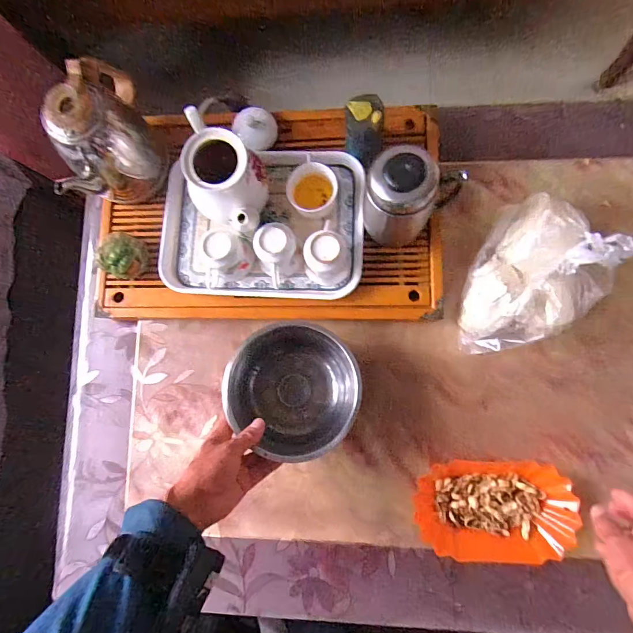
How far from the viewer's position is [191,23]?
1211 mm

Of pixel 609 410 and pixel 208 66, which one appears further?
pixel 208 66

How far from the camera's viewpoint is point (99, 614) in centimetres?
30.3

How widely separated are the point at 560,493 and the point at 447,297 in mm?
321

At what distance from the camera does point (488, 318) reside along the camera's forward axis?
0.506m

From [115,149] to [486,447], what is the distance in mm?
707

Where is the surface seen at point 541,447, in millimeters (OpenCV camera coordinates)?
(337, 196, 557)

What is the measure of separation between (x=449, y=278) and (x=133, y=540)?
53.5 centimetres

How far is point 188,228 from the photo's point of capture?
600mm

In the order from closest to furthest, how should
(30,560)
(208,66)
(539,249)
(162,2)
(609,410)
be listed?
(539,249) < (609,410) < (30,560) < (162,2) < (208,66)

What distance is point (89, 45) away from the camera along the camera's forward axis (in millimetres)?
1047

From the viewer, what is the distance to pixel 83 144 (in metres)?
0.511

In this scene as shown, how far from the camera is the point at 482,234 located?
58.4 cm

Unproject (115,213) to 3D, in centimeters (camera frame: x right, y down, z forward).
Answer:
(-33.8, -17.3, 62.3)

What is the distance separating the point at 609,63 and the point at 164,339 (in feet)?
4.622

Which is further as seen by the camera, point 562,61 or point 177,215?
point 562,61

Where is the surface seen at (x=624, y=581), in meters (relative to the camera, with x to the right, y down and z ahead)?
(0.310, 0.267, 0.373)

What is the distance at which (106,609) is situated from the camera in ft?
1.008

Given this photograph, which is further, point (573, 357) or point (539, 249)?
point (573, 357)

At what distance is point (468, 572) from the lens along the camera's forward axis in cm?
54.4

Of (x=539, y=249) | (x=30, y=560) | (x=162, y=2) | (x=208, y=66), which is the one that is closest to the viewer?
(x=539, y=249)

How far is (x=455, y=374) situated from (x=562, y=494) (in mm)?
214

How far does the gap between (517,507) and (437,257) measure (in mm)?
377
